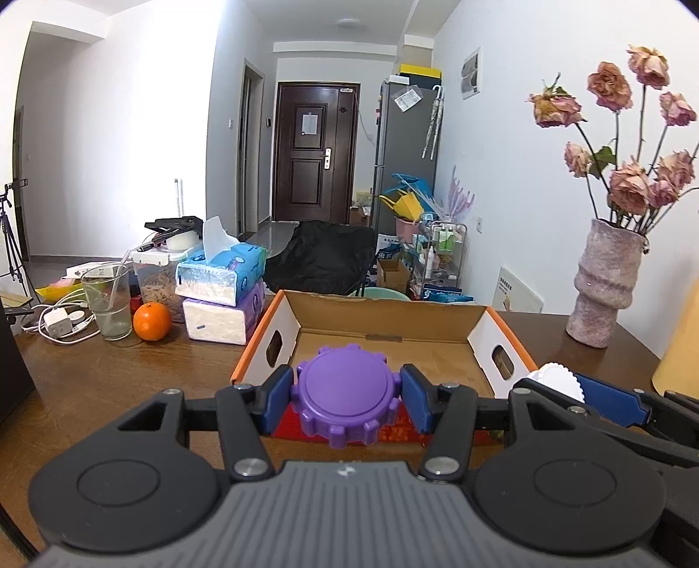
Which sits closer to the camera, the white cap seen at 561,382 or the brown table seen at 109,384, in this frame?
white cap

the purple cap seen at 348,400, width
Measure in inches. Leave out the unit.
1.8

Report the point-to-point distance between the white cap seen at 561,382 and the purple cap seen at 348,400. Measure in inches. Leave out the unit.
4.4

